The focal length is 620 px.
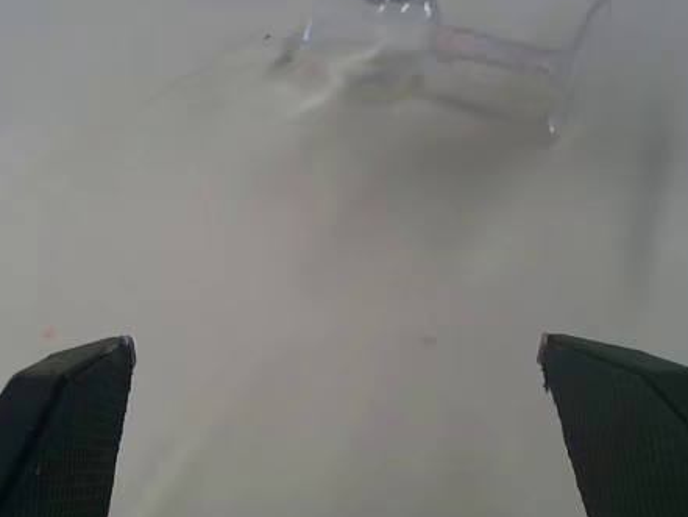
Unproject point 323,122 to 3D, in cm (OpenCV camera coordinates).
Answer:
(-1.2, -7.8, 36.4)

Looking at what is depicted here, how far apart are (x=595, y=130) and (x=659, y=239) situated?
9.2 cm

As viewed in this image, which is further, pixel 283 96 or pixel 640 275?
pixel 283 96

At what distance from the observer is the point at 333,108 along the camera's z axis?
37.5cm

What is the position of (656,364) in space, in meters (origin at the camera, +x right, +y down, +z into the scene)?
(0.040, 0.014, 0.083)

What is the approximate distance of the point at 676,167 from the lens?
1.060 feet

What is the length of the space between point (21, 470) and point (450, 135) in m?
0.316

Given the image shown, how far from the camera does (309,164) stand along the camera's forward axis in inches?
13.05

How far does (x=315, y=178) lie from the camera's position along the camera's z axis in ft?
1.053

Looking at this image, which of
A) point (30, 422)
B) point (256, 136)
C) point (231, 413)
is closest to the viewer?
point (30, 422)

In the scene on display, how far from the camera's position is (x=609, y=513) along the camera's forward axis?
0.083 metres

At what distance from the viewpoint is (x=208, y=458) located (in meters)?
0.187

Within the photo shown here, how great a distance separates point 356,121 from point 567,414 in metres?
0.288

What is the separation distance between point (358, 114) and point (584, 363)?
29.4 cm

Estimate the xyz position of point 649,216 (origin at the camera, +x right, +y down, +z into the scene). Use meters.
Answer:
(0.138, -0.019, 0.294)

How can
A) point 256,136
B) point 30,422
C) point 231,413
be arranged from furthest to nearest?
point 256,136, point 231,413, point 30,422

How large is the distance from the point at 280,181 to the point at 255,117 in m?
0.071

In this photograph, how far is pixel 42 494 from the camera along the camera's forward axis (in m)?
0.062

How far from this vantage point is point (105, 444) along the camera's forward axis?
0.083 metres

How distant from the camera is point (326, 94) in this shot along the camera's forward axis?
15.23 inches

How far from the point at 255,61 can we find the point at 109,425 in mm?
375

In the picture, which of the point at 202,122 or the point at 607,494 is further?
the point at 202,122

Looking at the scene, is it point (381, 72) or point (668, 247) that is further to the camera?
point (381, 72)
